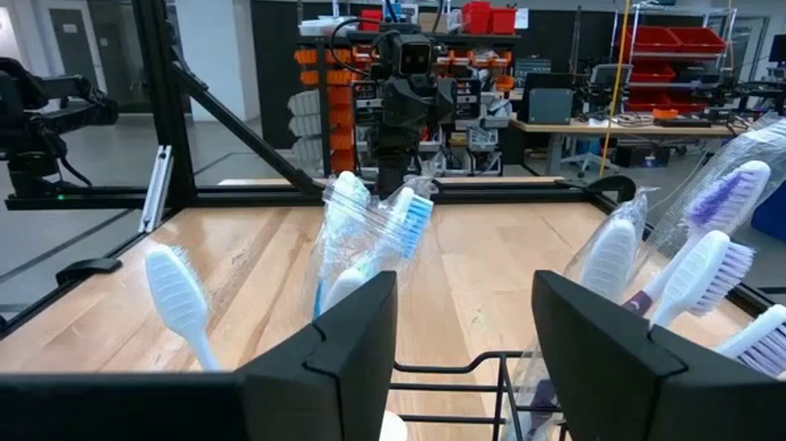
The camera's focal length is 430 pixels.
<question>What is the current distance between the fingertips and the brush seen at (715, 265) in metres?</question>
<answer>0.094</answer>
